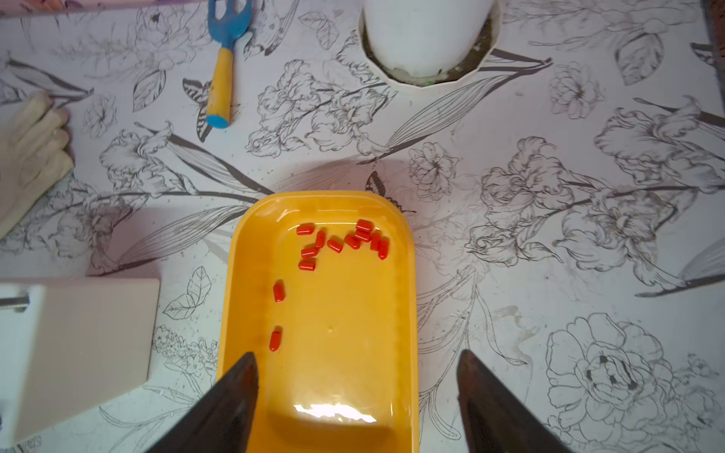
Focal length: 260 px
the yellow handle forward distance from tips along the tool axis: 28.1 centimeters
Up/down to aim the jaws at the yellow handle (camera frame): up
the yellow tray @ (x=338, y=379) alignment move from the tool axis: left by 1.9 centimeters, then down by 16.3 centimeters
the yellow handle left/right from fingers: left by 16.9 centimeters
